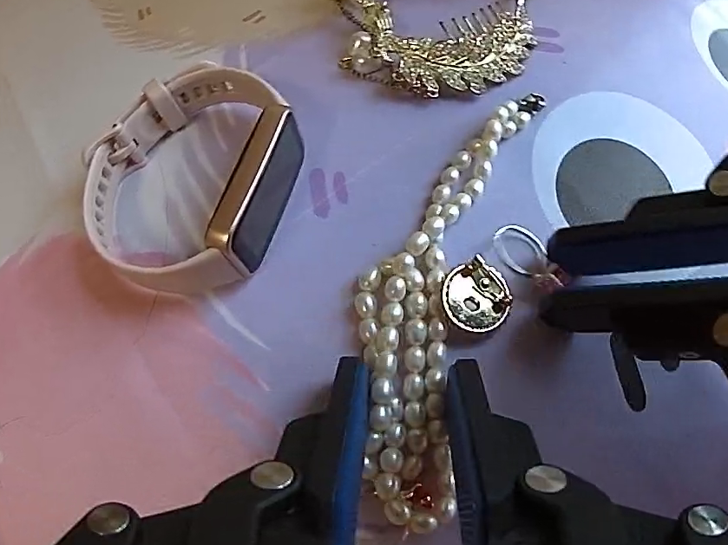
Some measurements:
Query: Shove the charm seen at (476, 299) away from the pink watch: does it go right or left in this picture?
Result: Right
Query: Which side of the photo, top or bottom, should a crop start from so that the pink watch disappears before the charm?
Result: Top
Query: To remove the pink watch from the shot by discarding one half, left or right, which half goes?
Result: Left
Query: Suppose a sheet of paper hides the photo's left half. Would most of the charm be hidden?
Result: No
